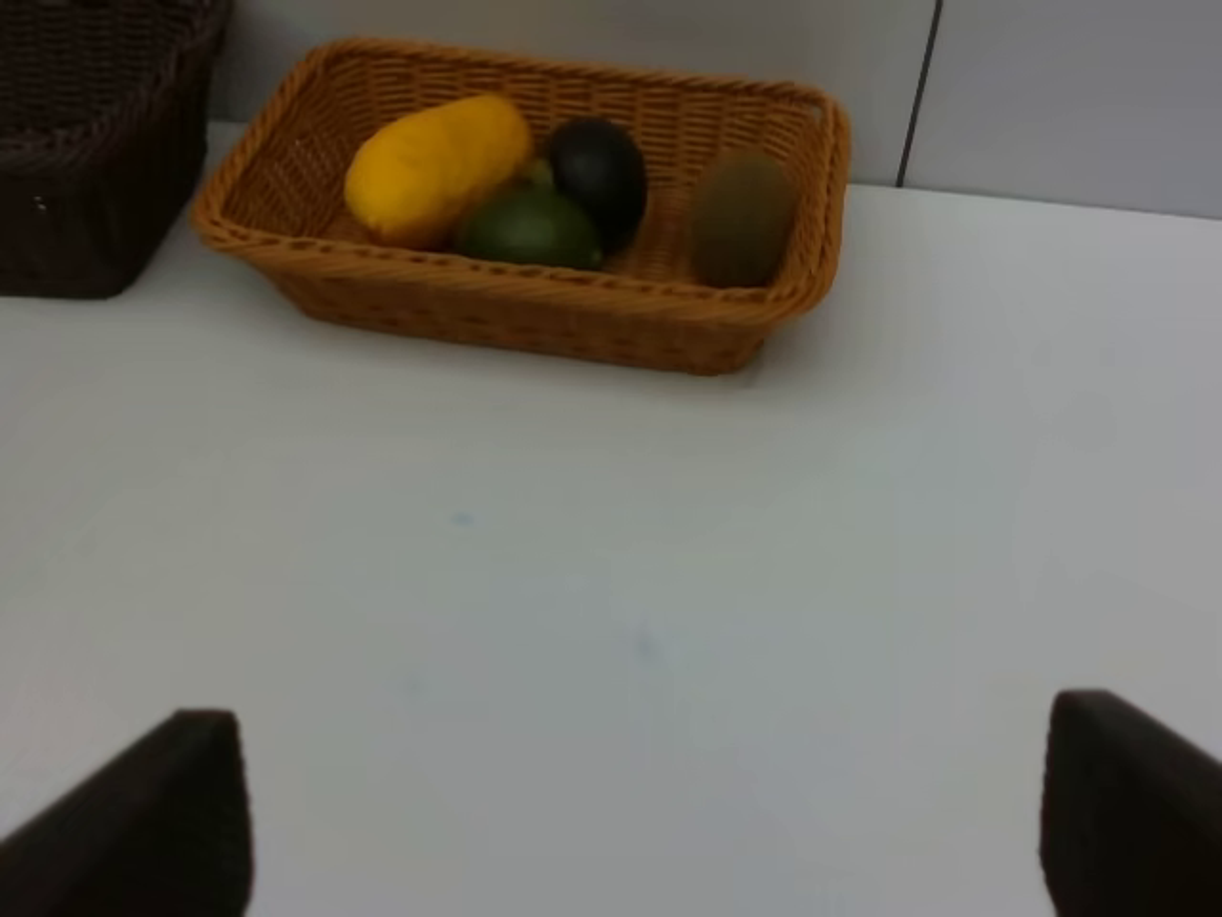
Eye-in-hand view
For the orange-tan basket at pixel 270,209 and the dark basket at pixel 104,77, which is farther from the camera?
The dark basket.
